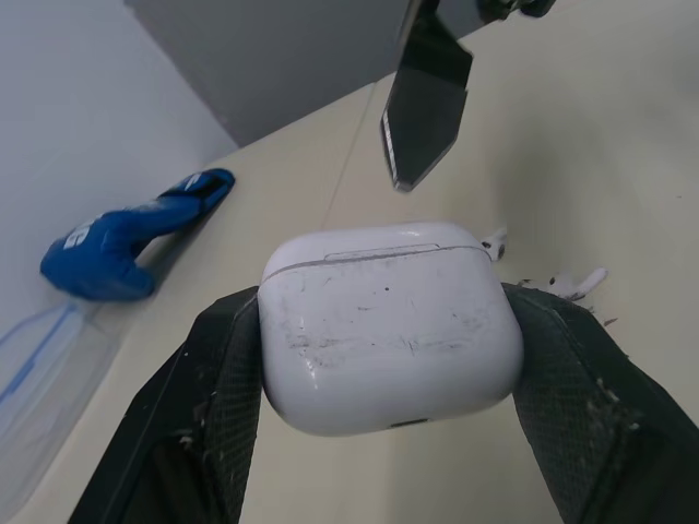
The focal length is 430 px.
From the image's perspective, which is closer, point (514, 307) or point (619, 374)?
point (619, 374)

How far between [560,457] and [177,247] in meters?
0.623

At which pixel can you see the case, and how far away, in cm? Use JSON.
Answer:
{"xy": [392, 324], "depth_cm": 8.0}

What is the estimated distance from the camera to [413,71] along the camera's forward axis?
0.532 ft

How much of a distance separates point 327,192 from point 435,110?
0.326 meters

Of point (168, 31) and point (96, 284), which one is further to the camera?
point (168, 31)

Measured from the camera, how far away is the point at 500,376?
80 millimetres

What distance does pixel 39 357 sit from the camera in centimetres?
41.5

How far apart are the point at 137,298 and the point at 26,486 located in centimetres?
22.1

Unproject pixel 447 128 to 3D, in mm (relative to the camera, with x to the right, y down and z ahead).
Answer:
(36, -49, 157)

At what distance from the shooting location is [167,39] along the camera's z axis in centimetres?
79.7

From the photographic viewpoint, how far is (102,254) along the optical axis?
472 millimetres

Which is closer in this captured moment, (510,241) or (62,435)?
(510,241)

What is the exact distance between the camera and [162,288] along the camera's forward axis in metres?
0.551

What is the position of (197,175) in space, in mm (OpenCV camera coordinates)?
(-230, -132, 648)

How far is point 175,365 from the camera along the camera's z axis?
0.220ft

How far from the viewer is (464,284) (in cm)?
8.7

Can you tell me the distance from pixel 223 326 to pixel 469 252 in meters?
0.053
